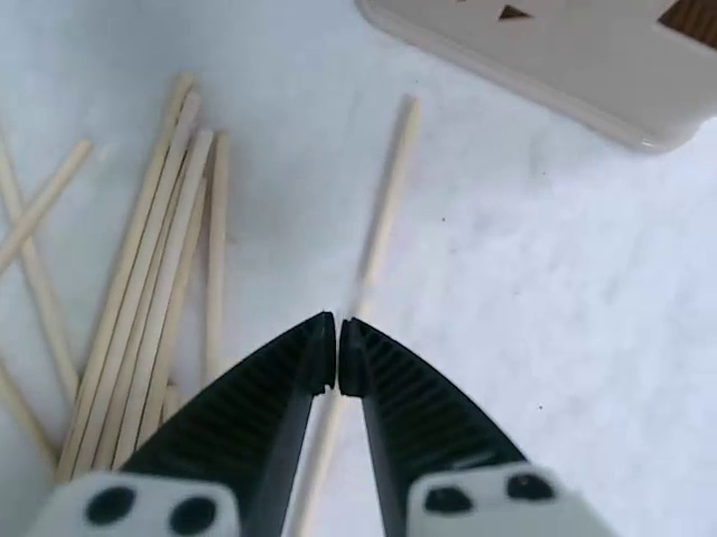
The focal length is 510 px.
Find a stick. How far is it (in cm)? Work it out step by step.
Pixel: (91, 379)
Opposite edges: (59, 481), (184, 74)
Size in pixels = sqrt((184 - 59)^2 + (481 - 74)^2) = 426 px
Actual size ≈ 15.8 cm
Depth = focal length * actual size / size in pixels = 510 * 15.8 / 426 = 18.9 cm
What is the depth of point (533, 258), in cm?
19.1
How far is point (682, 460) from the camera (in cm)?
18.3
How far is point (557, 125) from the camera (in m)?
0.197
